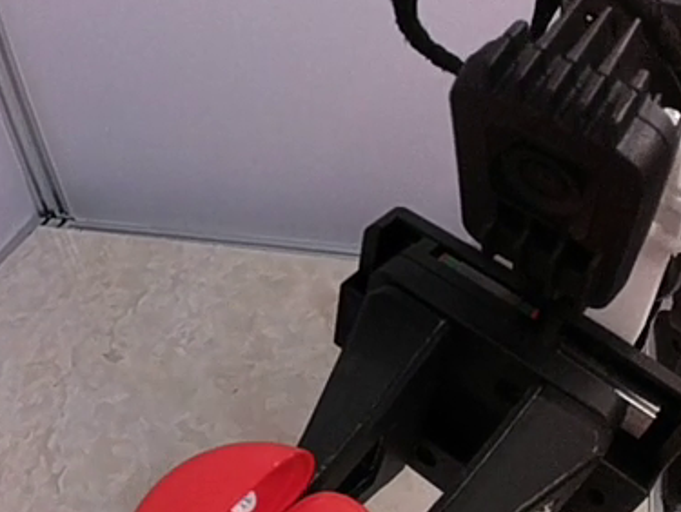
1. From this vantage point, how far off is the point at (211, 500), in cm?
10.2 centimeters
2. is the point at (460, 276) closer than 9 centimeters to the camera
no
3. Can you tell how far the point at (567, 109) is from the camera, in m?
0.086 meters
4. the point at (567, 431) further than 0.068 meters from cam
yes
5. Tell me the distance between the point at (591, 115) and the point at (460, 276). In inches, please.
2.9 inches
